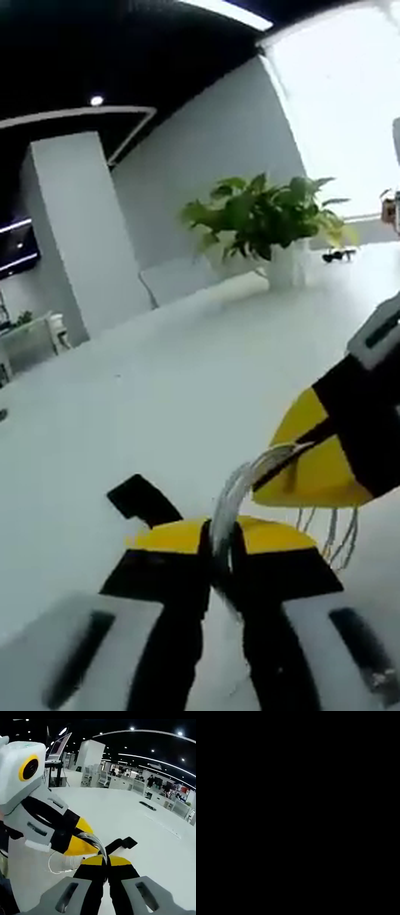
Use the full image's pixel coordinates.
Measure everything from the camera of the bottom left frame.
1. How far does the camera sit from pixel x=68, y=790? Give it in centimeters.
About 54.9 cm.
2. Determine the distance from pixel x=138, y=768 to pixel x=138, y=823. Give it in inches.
About 208.3 in.
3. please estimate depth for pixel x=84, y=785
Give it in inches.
About 153.3 in.
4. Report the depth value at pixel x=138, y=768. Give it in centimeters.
About 434.2 cm.
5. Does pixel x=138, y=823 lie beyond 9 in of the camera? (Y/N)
Y.
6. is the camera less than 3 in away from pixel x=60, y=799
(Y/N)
N.
